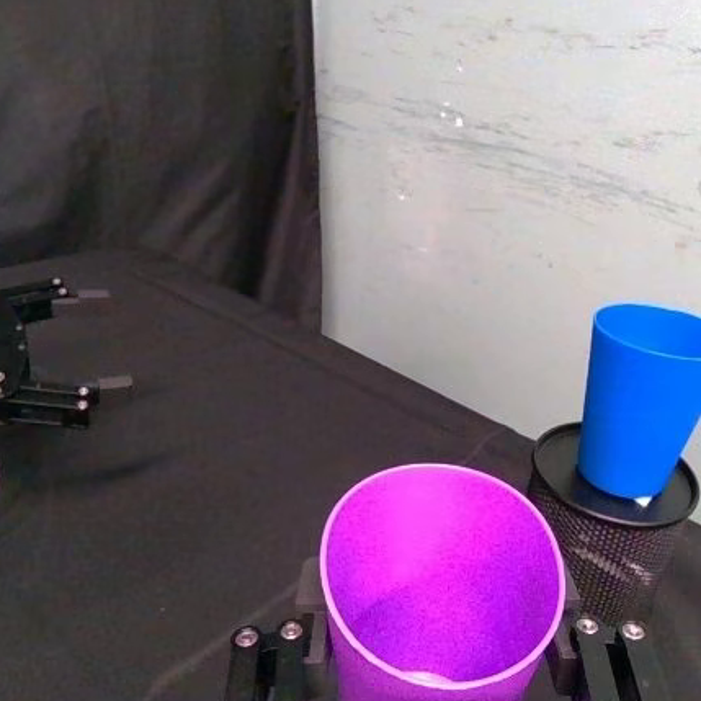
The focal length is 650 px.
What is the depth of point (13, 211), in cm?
73.3
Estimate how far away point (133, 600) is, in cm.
35.6
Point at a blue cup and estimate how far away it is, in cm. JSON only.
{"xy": [657, 357], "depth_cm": 27.2}
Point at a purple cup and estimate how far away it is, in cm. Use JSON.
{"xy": [443, 575], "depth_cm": 17.4}
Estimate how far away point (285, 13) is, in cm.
85.0
